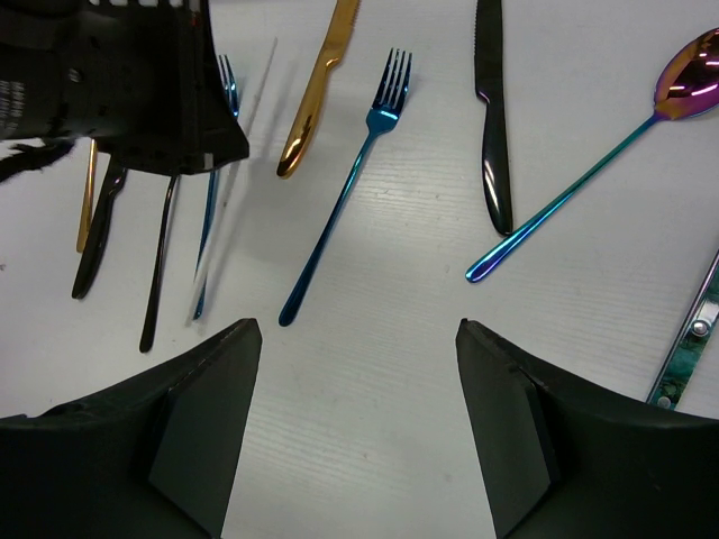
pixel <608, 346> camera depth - 25.8 cm
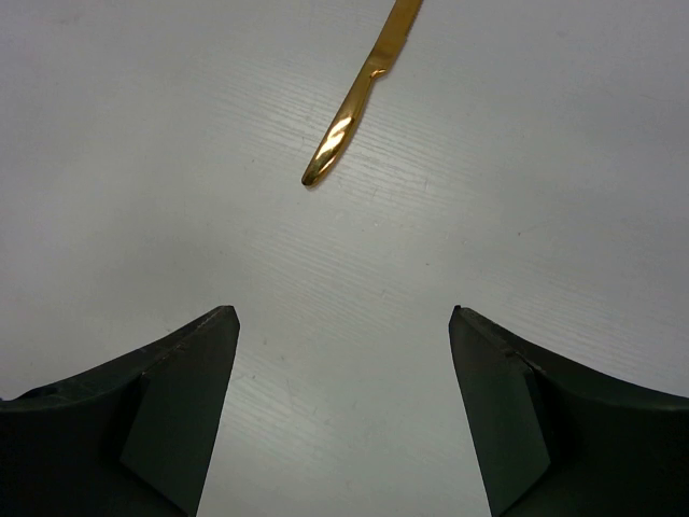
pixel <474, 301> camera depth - 28.0 cm
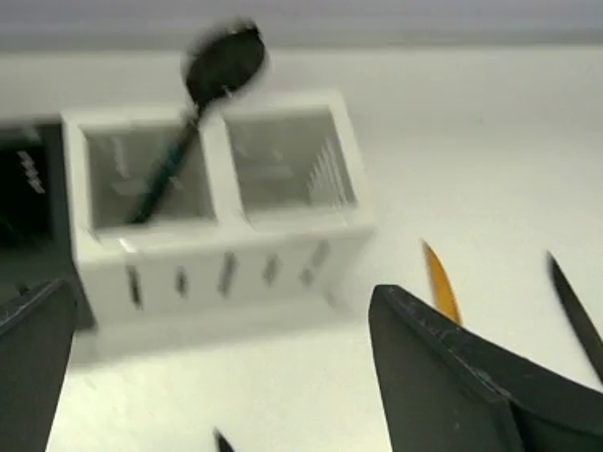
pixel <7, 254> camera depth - 34.5 cm
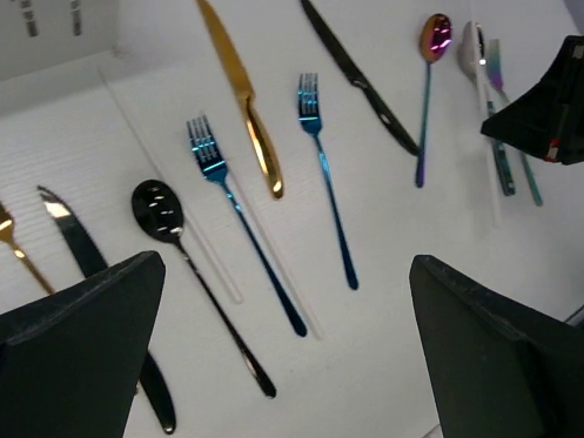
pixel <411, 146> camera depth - 48.6 cm
